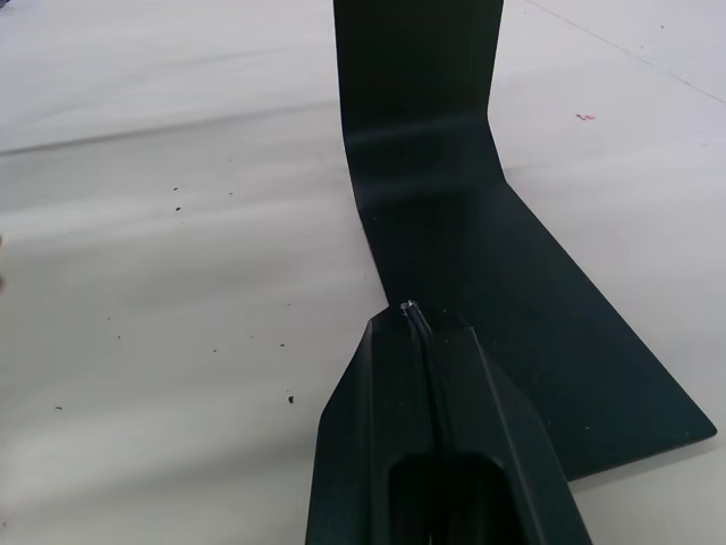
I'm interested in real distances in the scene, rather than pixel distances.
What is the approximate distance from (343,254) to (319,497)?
0.07m

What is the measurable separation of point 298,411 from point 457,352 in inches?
1.43

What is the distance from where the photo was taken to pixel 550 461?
0.199 feet

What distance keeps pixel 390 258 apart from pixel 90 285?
82mm

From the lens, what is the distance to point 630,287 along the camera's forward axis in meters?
0.11

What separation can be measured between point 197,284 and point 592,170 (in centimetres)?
12.9

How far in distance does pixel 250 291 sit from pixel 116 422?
4.2 centimetres

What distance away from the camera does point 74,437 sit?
8.9cm

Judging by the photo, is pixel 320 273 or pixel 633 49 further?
pixel 633 49

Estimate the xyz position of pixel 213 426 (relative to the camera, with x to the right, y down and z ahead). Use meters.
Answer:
(-0.031, 0.031, 0.090)

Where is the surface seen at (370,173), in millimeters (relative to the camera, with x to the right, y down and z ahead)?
(2, -31, 142)

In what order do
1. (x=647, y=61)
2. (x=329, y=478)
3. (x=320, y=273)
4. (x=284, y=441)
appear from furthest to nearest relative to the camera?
(x=647, y=61), (x=320, y=273), (x=284, y=441), (x=329, y=478)

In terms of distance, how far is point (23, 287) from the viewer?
11.9cm

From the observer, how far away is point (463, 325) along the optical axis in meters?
0.09

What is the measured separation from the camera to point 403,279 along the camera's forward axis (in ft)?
0.37

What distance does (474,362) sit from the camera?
7.3cm

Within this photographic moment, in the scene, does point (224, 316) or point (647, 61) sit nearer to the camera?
point (224, 316)

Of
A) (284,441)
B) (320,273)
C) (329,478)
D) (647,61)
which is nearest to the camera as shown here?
(329,478)

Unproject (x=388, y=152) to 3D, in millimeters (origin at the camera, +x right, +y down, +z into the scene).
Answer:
(7, -38, 141)

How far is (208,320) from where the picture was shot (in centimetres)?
10.9

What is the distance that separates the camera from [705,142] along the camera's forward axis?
157 millimetres

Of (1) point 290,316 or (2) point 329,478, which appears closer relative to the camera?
(2) point 329,478

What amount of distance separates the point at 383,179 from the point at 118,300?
0.08 m
